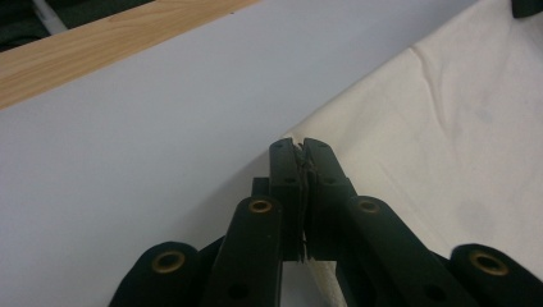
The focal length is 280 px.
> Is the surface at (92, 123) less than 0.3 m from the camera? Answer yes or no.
Yes.
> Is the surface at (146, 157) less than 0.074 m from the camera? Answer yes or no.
No.
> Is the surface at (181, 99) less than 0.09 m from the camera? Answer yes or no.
No.
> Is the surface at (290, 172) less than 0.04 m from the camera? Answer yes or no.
No.
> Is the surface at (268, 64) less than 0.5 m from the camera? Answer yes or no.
Yes.
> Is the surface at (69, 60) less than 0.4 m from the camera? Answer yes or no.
Yes.
